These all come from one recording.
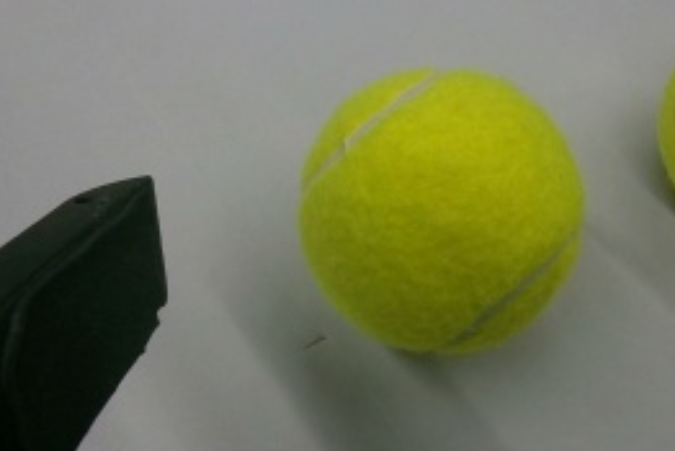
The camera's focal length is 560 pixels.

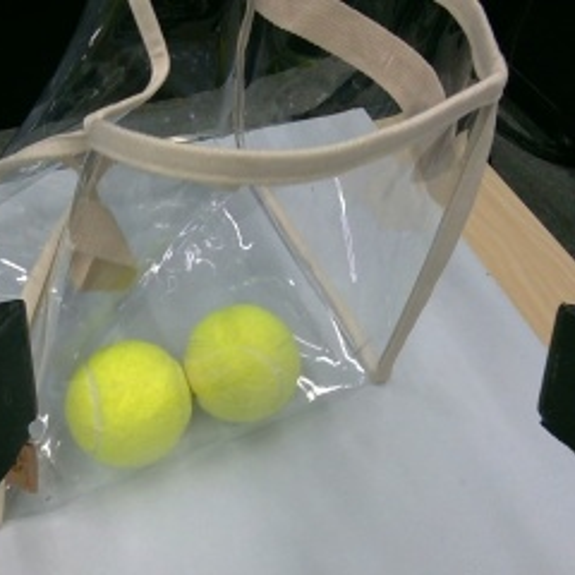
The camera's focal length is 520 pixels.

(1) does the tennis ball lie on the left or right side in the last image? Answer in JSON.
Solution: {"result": "left"}
